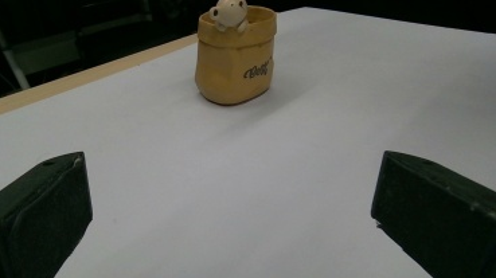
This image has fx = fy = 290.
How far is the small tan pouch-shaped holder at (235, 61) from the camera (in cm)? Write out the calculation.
Actual size ≈ 7.3 cm
Opposite edges: (198, 50), (271, 55)
Size in the image = sqrt((271 - 198)^2 + (55 - 50)^2) = 73 px
Distance from the camera = focal length * actual size / size in the image = 290 * 7.3 / 73 = 29.0 cm
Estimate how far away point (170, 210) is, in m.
0.200
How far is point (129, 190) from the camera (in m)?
0.216
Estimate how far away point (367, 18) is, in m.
0.509
